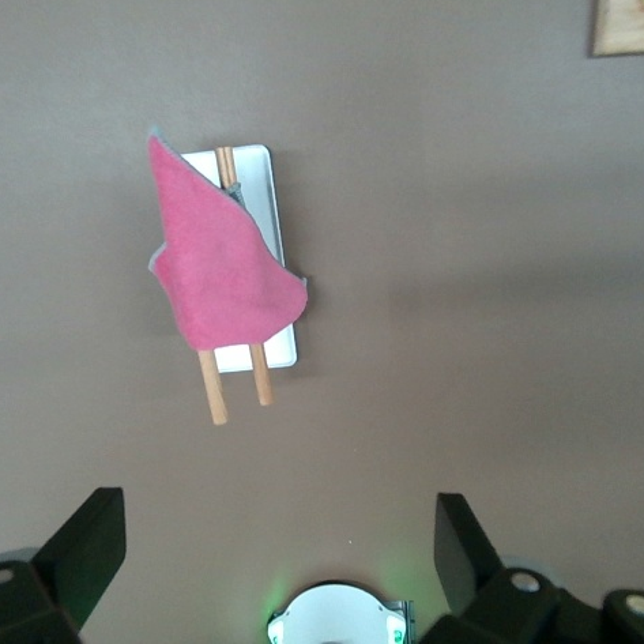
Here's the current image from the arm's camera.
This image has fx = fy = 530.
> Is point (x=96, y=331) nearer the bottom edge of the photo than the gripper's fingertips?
No.
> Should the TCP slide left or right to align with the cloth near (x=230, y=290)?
Hmm, left.
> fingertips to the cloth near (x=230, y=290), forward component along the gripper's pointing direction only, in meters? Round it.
Approximately 0.30 m.
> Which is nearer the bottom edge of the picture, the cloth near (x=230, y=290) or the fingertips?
The fingertips are closer to the bottom edge than the cloth near (x=230, y=290).
